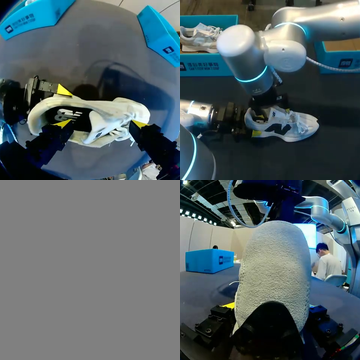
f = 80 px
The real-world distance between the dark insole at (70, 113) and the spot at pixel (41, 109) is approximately 7.6 cm.
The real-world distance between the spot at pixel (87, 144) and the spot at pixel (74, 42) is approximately 26.1 cm.
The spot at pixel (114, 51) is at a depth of 22.8 cm.
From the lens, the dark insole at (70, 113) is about 16.3 cm away.
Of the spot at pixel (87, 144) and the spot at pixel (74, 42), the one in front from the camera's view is the spot at pixel (87, 144).
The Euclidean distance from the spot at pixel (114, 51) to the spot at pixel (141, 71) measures 12.6 cm.
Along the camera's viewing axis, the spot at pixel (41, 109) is 9.6 cm out.
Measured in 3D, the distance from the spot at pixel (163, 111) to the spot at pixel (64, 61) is 46.3 cm.
